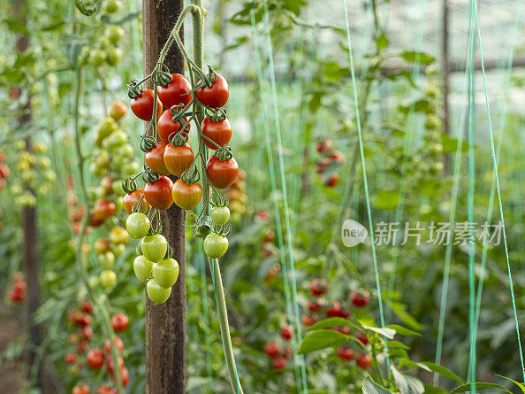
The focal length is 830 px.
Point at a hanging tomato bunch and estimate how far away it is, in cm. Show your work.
Pixel: (178, 169)
Edges: (163, 302), (189, 61)
Size in the image = √((189 - 163)² + (302 - 61)²) = 242 px
Real size ≈ 26.5 cm
Distance from the camera = focal length · real size / size in the image = 830 · 26.5 / 242 = 90.9 cm
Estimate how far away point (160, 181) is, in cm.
91.5
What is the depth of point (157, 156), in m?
0.904
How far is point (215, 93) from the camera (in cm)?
88.1
